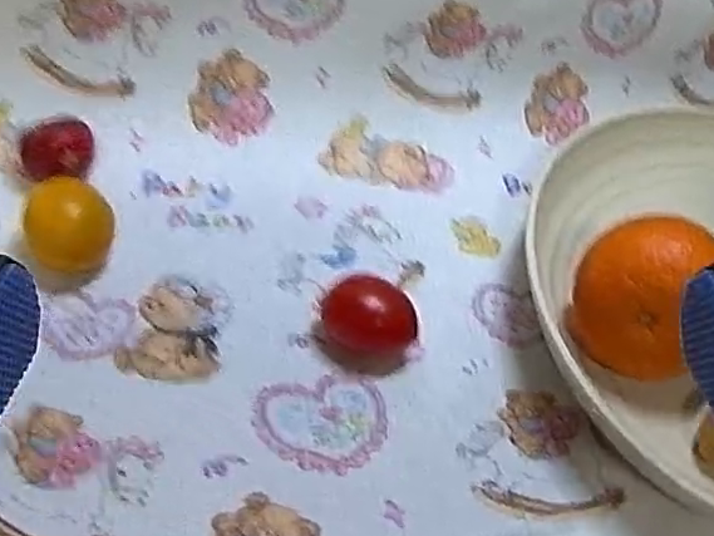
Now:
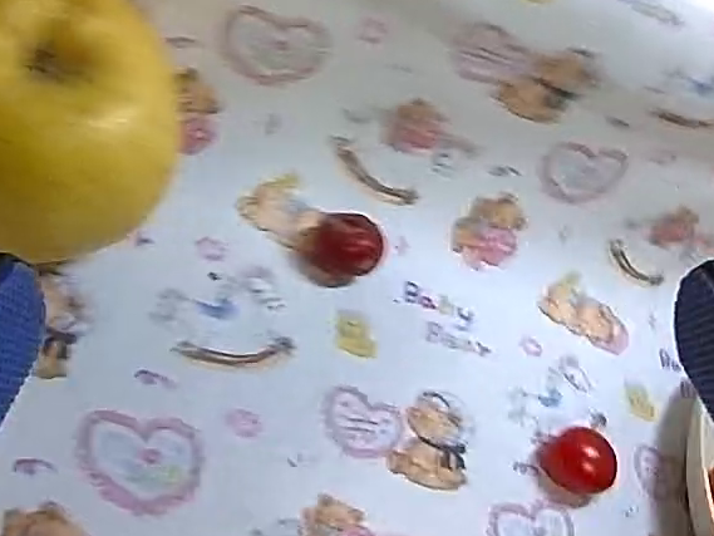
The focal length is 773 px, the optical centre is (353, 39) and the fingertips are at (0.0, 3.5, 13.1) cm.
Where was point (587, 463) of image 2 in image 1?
[373, 316]
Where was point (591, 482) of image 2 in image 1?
[386, 336]
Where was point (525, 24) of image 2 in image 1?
out of view
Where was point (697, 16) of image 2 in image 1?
out of view
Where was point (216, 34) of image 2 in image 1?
out of view
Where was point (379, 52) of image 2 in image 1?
out of view
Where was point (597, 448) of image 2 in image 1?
[381, 295]
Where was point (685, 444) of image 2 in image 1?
[529, 269]
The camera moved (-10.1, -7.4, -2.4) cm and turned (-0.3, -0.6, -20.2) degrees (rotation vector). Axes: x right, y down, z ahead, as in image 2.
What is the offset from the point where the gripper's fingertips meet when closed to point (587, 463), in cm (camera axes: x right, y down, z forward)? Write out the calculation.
Match in image 1: (373, 316)
Lens distortion: too large to triangulate
Estimated depth ~ 22.7 cm
Right of the camera ~ 8.0 cm
Down from the camera ~ 14.5 cm
Offset = (right, down, depth) - fingertips = (8.0, 14.5, 22.7) - (0.0, 3.5, 13.1) = (8.0, 11.0, 9.6) cm
Between the fingers? no
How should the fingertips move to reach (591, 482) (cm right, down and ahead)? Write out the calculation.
Match in image 1: (386, 336)
Lens distortion: too large to triangulate
Estimated depth ~ 22.6 cm
Right of the camera ~ 8.2 cm
Down from the camera ~ 15.3 cm
Offset = (right, down, depth) - fingertips = (8.2, 15.3, 22.6) - (0.0, 3.5, 13.1) = (8.2, 11.8, 9.5) cm
Between the fingers? no
